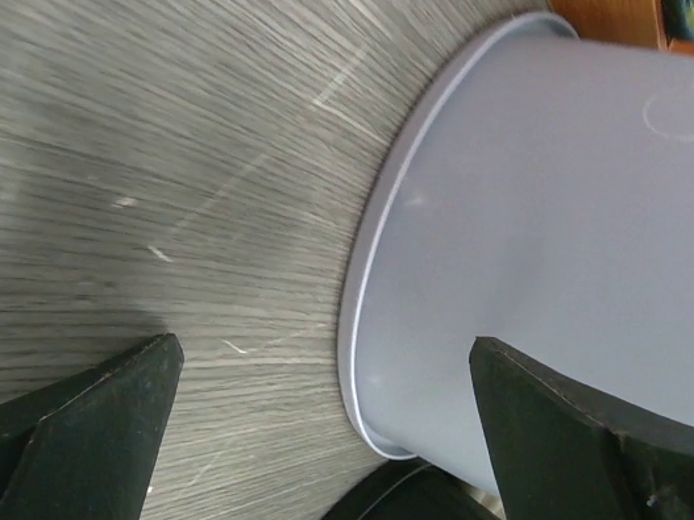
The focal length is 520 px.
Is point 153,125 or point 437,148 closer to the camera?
point 153,125

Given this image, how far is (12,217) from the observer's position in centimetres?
10.6

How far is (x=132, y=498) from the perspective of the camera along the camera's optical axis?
114mm

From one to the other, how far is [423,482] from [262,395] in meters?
0.159

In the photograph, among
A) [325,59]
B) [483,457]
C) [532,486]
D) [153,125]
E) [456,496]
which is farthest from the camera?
[456,496]

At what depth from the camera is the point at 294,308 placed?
0.620 ft

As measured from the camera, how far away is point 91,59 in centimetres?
10.9

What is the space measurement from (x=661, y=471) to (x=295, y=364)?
14.9cm

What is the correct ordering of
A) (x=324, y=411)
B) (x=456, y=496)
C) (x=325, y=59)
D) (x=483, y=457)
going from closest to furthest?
1. (x=325, y=59)
2. (x=483, y=457)
3. (x=324, y=411)
4. (x=456, y=496)

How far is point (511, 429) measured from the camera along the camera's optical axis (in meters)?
0.117

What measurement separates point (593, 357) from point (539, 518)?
0.077 metres

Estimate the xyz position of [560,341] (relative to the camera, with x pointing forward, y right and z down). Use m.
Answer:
(0.169, 0.069, 0.027)

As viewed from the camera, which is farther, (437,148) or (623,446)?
(437,148)

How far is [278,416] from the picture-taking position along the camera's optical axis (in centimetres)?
20.3

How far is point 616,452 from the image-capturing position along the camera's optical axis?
0.244ft

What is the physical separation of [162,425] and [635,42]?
0.282 meters

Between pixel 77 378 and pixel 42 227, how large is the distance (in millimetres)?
35

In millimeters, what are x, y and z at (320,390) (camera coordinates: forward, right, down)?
(220, -11, 56)

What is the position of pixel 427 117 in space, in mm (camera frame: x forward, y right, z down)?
(199, 30, -53)

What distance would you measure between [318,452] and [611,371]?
13.4 cm

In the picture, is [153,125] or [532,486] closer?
[532,486]

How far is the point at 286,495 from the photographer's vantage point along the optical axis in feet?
0.746

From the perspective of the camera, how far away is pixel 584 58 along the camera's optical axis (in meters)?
0.203
